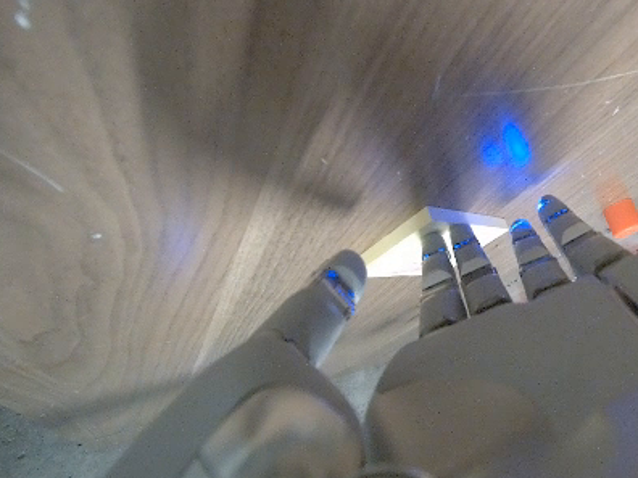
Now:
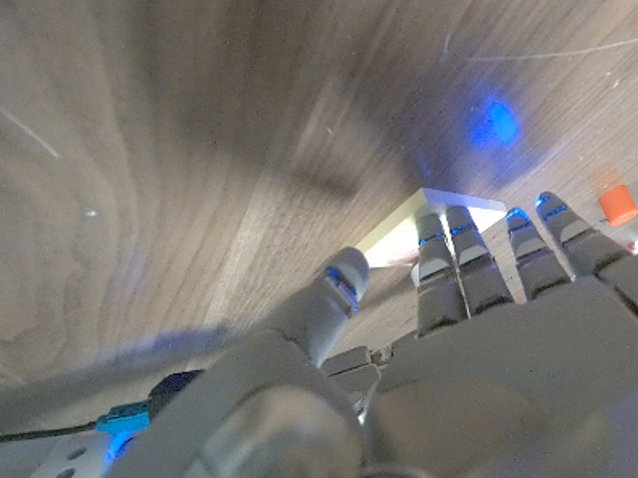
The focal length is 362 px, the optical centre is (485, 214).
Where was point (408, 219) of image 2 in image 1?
[412, 236]
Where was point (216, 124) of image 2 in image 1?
[212, 159]
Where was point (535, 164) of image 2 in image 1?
[536, 183]
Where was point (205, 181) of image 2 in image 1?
[204, 206]
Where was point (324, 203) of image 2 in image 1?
[323, 221]
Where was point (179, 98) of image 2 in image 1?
[175, 139]
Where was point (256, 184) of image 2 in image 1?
[255, 206]
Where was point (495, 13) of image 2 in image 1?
[486, 54]
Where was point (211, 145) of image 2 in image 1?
[209, 177]
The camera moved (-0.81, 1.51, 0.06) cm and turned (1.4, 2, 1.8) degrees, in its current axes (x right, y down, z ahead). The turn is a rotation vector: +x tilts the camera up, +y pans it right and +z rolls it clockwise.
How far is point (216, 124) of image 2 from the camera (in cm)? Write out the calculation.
Same point in image 1: (212, 159)
Lens distortion: small, but non-square pixels can throw off triangulation
Depth by eye ≈ 11.2 cm
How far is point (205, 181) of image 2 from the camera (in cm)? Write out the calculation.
Same point in image 1: (204, 206)
Lens distortion: small
With the camera's turn undone = (204, 206) rotated by (-1.4, -2, -1.8) degrees = (183, 224)
Parallax in y = 224 - 181 = 43 px
Pixels from centre = 224 - 214 = 10 px
Depth = (focal length × move down - pixels from centre × move ahead) / parallax = (362 × 1.51 - 10 × 0.06) / 43 = (546.62 - 0.6) / 43 = 546.02 / 43 = 12.7 cm
